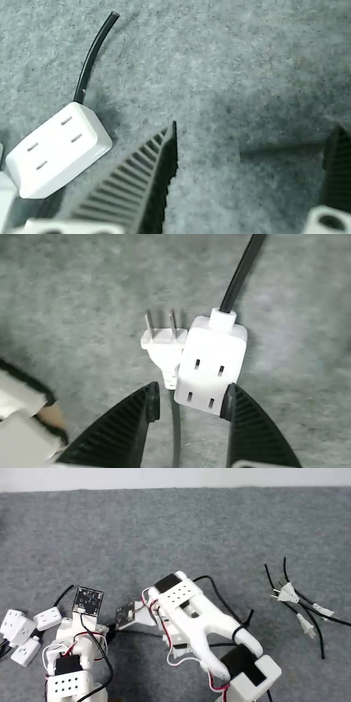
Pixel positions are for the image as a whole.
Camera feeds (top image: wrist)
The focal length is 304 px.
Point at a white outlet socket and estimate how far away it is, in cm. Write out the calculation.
Location: (58, 148)
Opposite edges: (37, 128), (74, 176)
Span in the image = sqrt((74 - 37)^2 + (176 - 128)^2) = 61 px
Real span ≈ 3.0 cm
Depth = focal length * real span / span in the image = 304 * 3.0 / 61 = 15.0 cm
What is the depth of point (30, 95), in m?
0.181
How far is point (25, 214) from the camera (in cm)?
14.8
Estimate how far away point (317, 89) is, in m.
0.138
